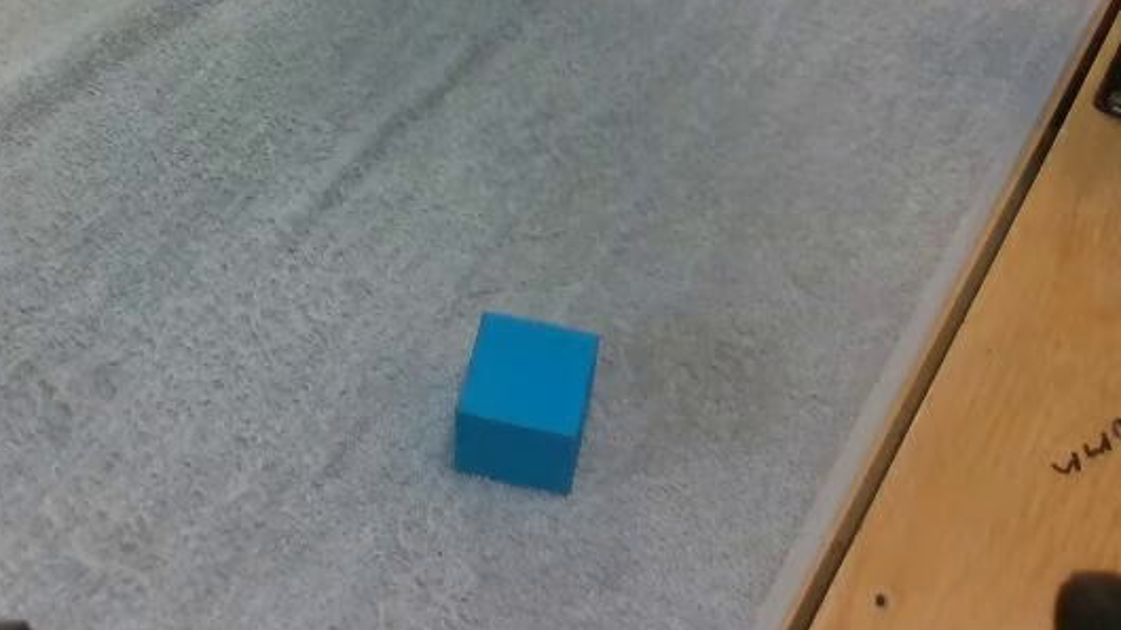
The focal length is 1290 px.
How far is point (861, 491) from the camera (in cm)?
33.1
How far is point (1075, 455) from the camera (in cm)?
34.2
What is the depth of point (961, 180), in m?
0.39
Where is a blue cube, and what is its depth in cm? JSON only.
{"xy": [531, 371], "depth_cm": 31.7}
